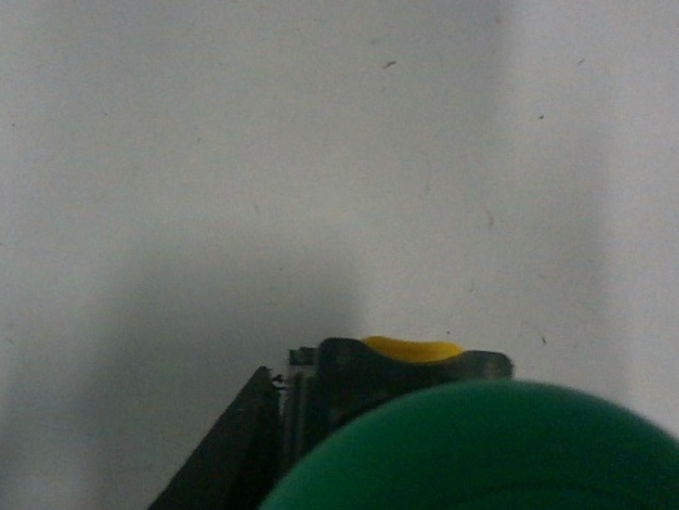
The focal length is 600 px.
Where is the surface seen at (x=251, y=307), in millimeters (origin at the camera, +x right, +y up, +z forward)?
(-16, -10, 111)

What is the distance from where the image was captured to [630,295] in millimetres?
122

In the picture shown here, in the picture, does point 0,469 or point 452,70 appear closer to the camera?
point 0,469

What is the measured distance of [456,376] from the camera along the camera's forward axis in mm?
80

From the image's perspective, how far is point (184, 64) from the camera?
0.387ft

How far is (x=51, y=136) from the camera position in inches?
4.40

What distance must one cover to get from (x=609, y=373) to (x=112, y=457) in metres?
0.10

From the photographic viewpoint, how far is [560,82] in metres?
0.13

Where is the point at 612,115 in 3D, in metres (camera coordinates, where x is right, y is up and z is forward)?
(0.058, 0.030, 0.128)

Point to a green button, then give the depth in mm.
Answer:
(502,503), 55 mm

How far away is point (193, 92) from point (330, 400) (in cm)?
7.0

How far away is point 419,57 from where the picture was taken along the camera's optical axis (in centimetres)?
12.5

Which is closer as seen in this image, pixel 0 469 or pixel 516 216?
pixel 0 469

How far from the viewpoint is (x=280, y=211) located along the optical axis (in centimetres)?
11.5

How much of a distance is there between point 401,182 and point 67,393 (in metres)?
0.07

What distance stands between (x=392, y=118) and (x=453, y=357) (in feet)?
0.19

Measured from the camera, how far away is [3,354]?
0.340 ft
